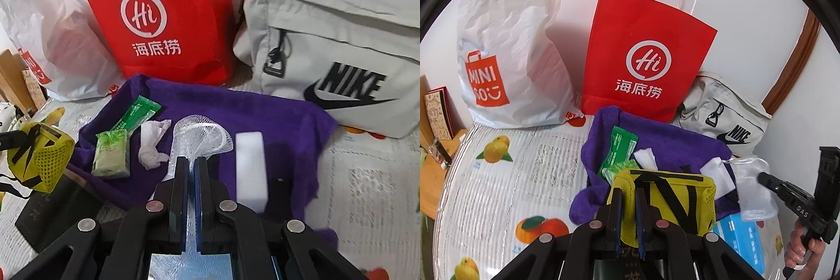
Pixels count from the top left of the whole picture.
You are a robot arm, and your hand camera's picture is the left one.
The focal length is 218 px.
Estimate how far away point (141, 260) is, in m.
0.05
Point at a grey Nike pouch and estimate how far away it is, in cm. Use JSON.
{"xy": [337, 72], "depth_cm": 22.2}
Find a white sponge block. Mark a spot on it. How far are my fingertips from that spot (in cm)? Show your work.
Where the fingertips would meet: at (193, 167), depth ≈ 12.9 cm
White sponge block: at (252, 171), depth ≈ 20.2 cm
Ahead = object depth - fingertip depth = 20.2 - 12.9 = 7.3 cm
Right of the fingertips ≈ 5.9 cm
Down from the fingertips ≈ 2.6 cm
Straight-line distance = √(ahead² + right² + down²) = √(7.3² + 5.9² + 2.6²) = 9.7 cm
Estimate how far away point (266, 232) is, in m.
0.07
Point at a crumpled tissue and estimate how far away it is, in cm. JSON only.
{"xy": [152, 145], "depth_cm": 30.3}
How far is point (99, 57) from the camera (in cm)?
42.1
